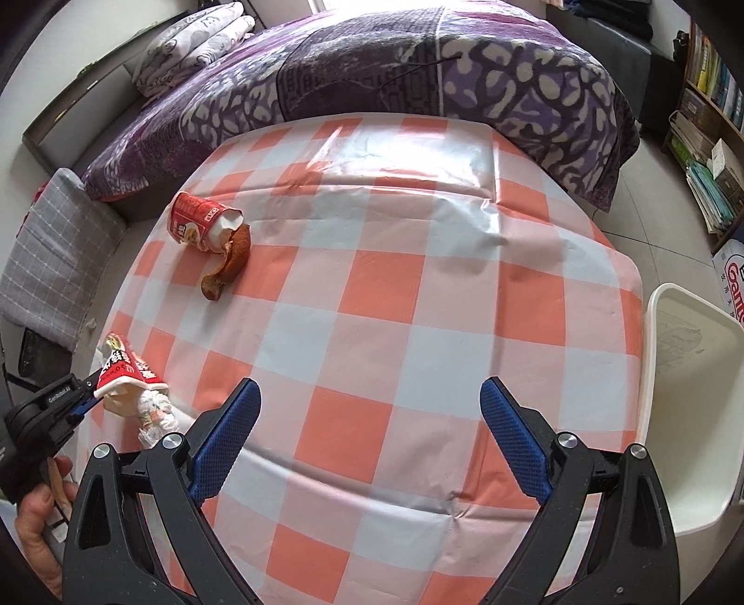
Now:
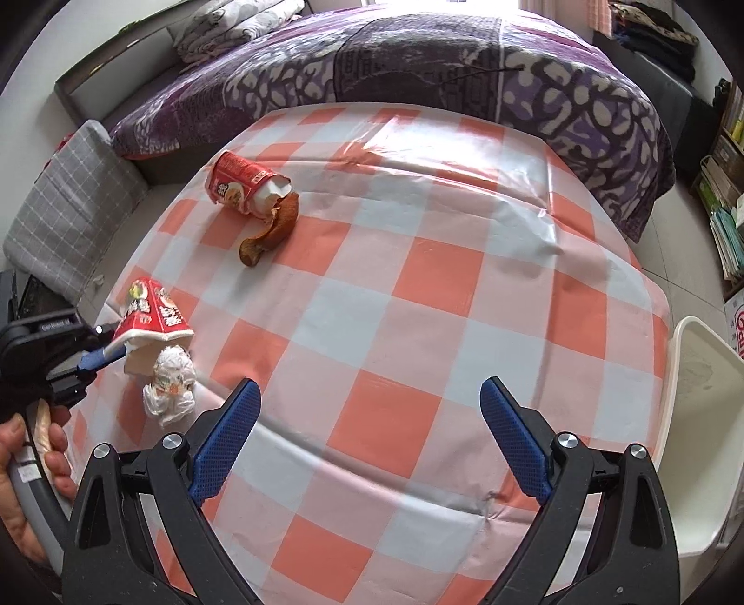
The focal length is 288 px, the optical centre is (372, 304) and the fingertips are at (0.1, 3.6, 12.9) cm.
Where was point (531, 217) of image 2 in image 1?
[472, 210]
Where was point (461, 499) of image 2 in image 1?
[424, 500]
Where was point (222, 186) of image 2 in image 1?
[181, 228]
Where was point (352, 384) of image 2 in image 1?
[309, 400]
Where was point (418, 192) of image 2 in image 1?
[358, 205]
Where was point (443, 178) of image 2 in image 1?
[381, 186]
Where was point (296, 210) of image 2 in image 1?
[248, 240]
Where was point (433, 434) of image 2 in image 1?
[388, 440]
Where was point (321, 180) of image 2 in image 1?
[269, 207]
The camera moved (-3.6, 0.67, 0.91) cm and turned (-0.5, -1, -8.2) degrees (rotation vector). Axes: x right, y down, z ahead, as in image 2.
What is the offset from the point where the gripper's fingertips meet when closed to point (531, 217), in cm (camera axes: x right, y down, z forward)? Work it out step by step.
Same point in image 1: (472, 210)
Lens distortion: too large to triangulate
Depth by eye ≈ 20.5 cm
Right of the camera ≈ 13.3 cm
Down from the camera ≈ -7.2 cm
Offset = (right, down, depth) − fingertips = (13.3, -7.2, 20.5) − (0.1, 3.6, 12.9) = (13.2, -10.8, 7.6) cm
Between the fingers? no
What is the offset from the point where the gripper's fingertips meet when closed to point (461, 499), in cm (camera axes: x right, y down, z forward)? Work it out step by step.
Same point in image 1: (424, 500)
Lens distortion: too large to triangulate
Depth by eye ≈ 13.8 cm
Right of the camera ≈ 5.4 cm
Down from the camera ≈ 11.7 cm
Offset = (right, down, depth) − fingertips = (5.4, 11.7, 13.8) − (0.1, 3.6, 12.9) = (5.3, 8.1, 0.9) cm
Between the fingers? no
